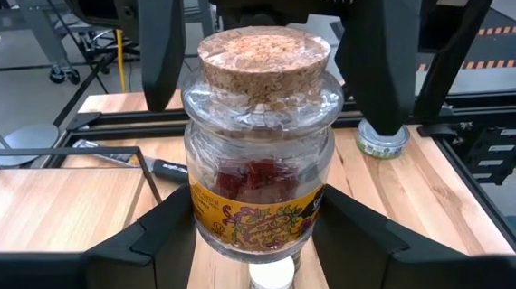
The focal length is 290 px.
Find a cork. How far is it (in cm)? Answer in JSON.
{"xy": [263, 64], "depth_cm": 6.0}
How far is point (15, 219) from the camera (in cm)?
31.5
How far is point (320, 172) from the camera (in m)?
0.077
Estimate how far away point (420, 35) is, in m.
0.150
